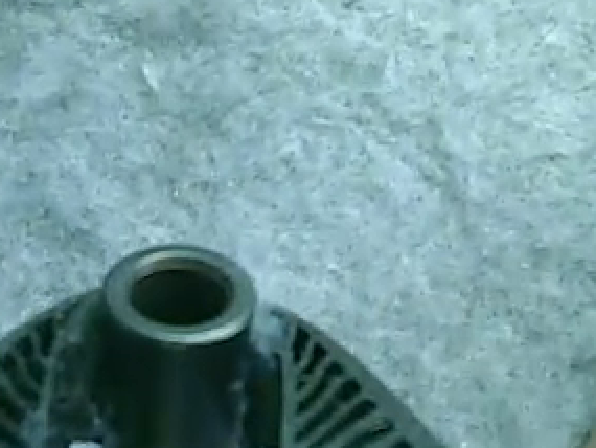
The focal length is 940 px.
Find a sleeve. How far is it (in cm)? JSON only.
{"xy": [172, 375], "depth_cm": 10.9}
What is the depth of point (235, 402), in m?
0.115
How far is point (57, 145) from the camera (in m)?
0.237
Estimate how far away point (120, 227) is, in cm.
22.9
